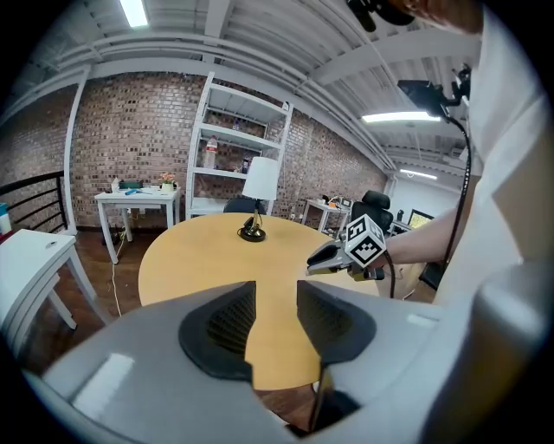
Question: Quick one: depth of the surface at column 333, row 153?
[a] 68cm
[b] 277cm
[c] 138cm
[d] 34cm
Answer: b

Question: Not the pixel distance, the real one: how far is the surface at column 326, row 212 from the surface at column 190, row 317?
[a] 381cm
[b] 259cm
Answer: b

Question: For this image, determine the depth of the surface at column 349, row 172.
[a] 181cm
[b] 99cm
[c] 329cm
[d] 599cm
Answer: c

